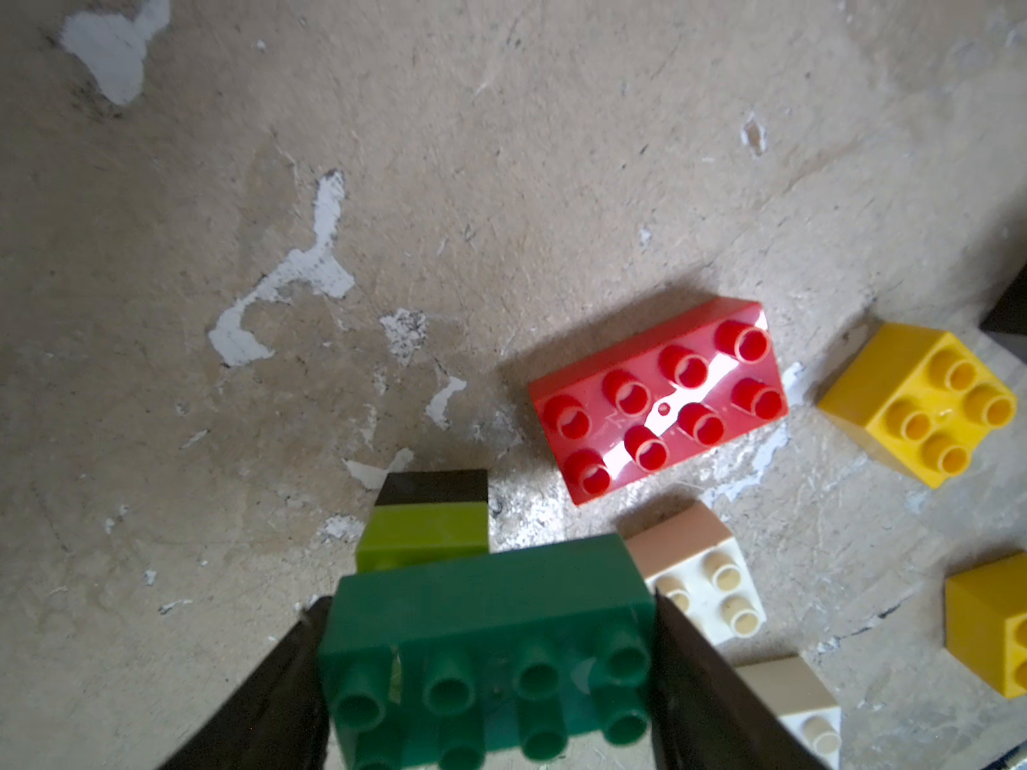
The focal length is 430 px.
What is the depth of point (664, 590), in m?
0.126
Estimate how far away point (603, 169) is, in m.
0.121
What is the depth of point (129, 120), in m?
0.113
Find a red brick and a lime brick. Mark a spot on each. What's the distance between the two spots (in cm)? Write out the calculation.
Red brick: at (655, 400), depth ≈ 11.5 cm
Lime brick: at (420, 536), depth ≈ 10.5 cm
Difference across the image ≈ 6.8 cm
Depth difference = 11.5 − 10.5 = 1.0 cm
Distance = √(difference across the image² + depth difference²) = √(6.8² + 1.0²) = 6.9 cm
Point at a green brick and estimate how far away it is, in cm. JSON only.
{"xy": [488, 600], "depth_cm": 8.2}
